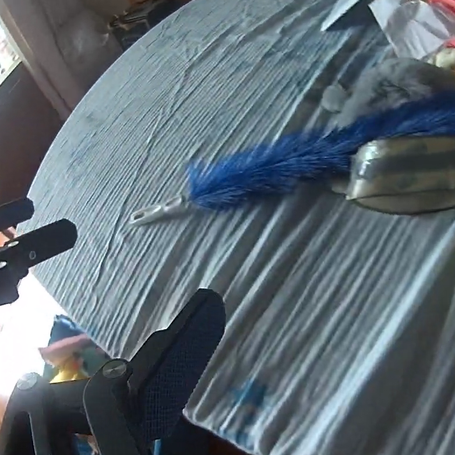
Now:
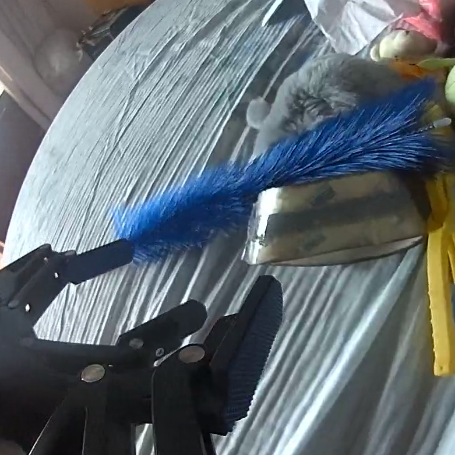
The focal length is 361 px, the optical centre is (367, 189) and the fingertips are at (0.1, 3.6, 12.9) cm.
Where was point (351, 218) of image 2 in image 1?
[437, 166]
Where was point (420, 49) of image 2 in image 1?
out of view
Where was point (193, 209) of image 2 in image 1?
[285, 159]
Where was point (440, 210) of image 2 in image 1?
out of view
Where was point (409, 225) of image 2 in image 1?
out of view
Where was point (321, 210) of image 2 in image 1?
[417, 158]
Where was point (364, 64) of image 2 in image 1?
[433, 67]
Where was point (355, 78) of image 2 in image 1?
[429, 76]
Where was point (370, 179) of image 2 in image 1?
[451, 141]
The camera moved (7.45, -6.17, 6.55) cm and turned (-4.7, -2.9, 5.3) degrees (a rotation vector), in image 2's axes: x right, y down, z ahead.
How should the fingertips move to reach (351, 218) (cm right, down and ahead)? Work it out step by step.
In image 1: (437, 166)
Lens distortion: small
Without the rotation = (437, 166) rotated by (4.7, 2.9, -5.3) degrees = (453, 128)
Parallax in x = 453 - 351 = 102 px
Pixels from centre = 453 - 367 = 86 px
Depth = (focal length × move right - pixels from centre × move ahead) / parallax = (361 × 7.45 - 86 × 6.55) / 102 = (2689.45 - 563.3) / 102 = 2126.15 / 102 = 20.8 cm
Right of the camera = (x - centre x) × depth / focal length = (351 - 367) × 20.8 / 361 = -0.9 cm
Down from the camera = (y - centre y) × depth / focal length = (218 - 189) × 20.8 / 361 = 1.7 cm
From the fingertips = (right, down, depth) - fingertips = (-0.9, 1.7, 20.8) - (0.1, 3.6, 12.9) = (-1.0, -1.9, 7.9) cm
Is that point where the fingertips would close? no
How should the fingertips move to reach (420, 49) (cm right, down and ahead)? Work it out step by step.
In image 1: out of view, so can't triangulate
Estimated depth ≈ 30.9 cm
Right of the camera ≈ 4.8 cm
Down from the camera ≈ -12.8 cm
From the fingertips = (right, down, depth) - fingertips = (4.8, -12.8, 30.9) - (0.1, 3.6, 12.9) = (4.7, -16.4, 18.0) cm
Is that point where the fingertips would close? no
